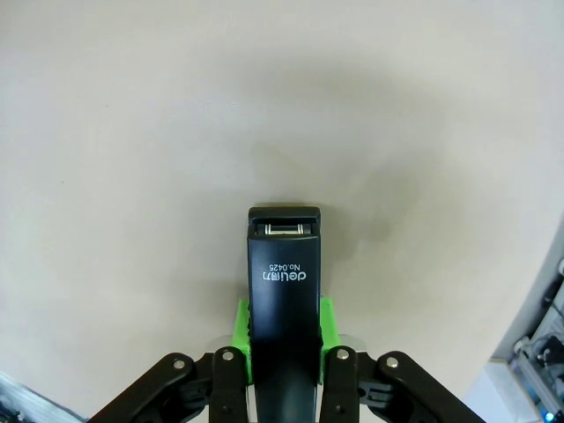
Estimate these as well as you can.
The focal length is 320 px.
### Estimate the real-world distance between the point at (x=323, y=350) and the point at (x=280, y=282).
Around 2.9 cm.

### How far back from the lens is the point at (x=280, y=282)?
About 11.5 cm from the camera.

### quick q: the point at (x=321, y=185) under 40 cm from the cam?
yes

### Does the camera see the point at (x=323, y=350) from a shorter distance than the point at (x=184, y=258)?
yes

### The point at (x=399, y=308) is it farther from camera than the point at (x=121, y=365)?
no

### 50 cm — is the point at (x=13, y=284) closer than that to the camera?
yes

